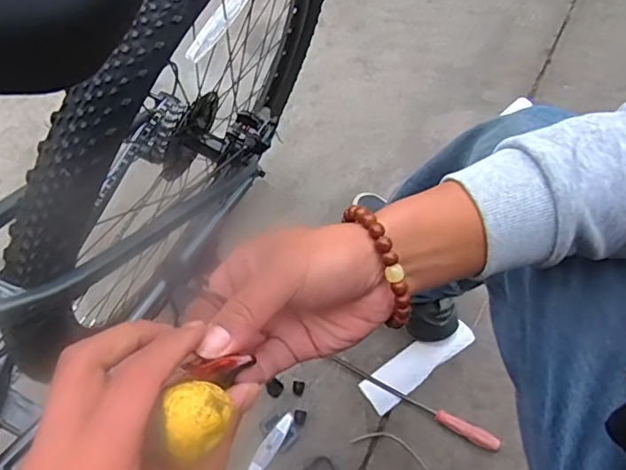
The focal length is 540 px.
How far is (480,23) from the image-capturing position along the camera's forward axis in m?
1.317

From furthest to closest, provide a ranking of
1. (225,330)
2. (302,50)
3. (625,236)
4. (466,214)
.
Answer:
(302,50) → (625,236) → (466,214) → (225,330)

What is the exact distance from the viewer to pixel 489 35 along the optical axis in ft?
4.246

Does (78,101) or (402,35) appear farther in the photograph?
(402,35)

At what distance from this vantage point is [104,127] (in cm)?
38.3

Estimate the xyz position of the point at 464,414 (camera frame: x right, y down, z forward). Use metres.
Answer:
(0.238, 0.280, 0.888)

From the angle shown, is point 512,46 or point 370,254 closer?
point 370,254

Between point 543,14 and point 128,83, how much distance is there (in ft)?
4.264

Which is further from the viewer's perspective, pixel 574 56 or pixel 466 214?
pixel 574 56

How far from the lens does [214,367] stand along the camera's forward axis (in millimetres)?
291

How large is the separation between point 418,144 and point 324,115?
8.22 inches

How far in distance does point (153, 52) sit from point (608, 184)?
1.076 feet

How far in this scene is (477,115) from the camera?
3.856 feet

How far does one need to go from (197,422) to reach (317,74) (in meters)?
1.076

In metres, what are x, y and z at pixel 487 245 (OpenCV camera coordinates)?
(0.112, 0.006, 0.353)

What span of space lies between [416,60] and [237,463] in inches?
36.25

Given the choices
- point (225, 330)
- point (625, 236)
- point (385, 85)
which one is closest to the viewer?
point (225, 330)

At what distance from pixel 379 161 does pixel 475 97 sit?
0.294 m

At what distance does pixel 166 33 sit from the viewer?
15.19 inches

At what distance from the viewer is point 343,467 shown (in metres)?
0.849

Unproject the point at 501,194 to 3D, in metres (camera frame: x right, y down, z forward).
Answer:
(0.123, -0.027, 0.352)

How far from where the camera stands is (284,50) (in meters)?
0.872

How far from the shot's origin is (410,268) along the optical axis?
13.55 inches
